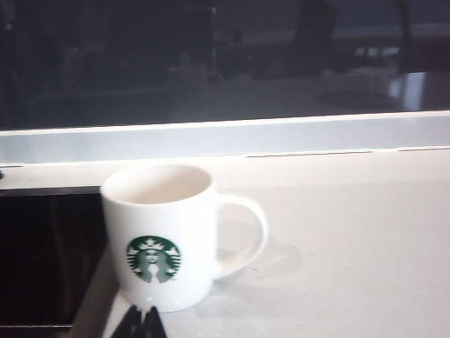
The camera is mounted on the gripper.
Where in the image do you see a mug, and how far from the camera (in mm)?
Answer: (159,234), 269 millimetres
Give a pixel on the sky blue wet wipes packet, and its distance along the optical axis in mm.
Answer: can't see any sky blue wet wipes packet
